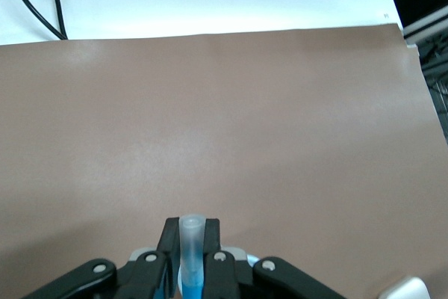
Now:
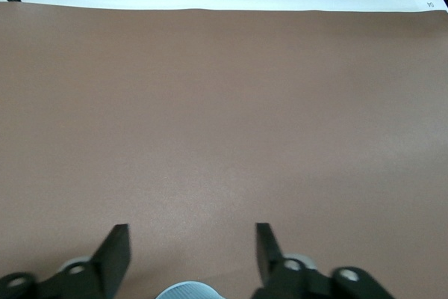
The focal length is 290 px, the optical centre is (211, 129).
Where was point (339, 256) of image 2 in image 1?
[303, 221]
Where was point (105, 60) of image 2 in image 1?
[136, 83]
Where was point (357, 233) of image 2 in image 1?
[316, 205]
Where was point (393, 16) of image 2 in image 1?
[356, 30]
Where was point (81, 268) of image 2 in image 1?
on the gripper
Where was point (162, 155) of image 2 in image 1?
[183, 156]
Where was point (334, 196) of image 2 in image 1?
[302, 179]
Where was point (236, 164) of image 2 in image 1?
[235, 160]
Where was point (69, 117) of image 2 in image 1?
[115, 132]
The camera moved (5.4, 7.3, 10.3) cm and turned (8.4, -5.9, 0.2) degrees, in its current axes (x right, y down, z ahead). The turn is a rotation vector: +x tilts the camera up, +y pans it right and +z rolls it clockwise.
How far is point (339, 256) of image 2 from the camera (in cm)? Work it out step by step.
In image 1: (303, 221)
Lens distortion: small
Without the rotation = (303, 221) rotated by (-8.4, 5.9, -0.2) degrees = (345, 275)
Disparity in y = 275 - 256 = 19 px
Pixels from centre = 275 - 129 = 146 px
Depth = (focal length × move down - pixels from centre × move ahead) / disparity = (290 × 7.3 - 146 × 10.3) / 19 = (2117 - 1503.8) / 19 = 613.2 / 19 = 32.3 cm
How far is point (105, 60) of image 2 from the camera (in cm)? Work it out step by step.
In image 1: (136, 83)
Lens distortion: small
Without the rotation = (136, 83) rotated by (-8.4, 5.9, -0.2) degrees = (168, 127)
Disparity in y = 127 - 60 = 67 px
Pixels from centre = 127 - 129 = -2 px
Depth = (focal length × move down - pixels from centre × move ahead) / disparity = (290 × 7.3 - (-2) × 10.3) / 67 = (2117 - (-20.6)) / 67 = 2137.6 / 67 = 31.9 cm
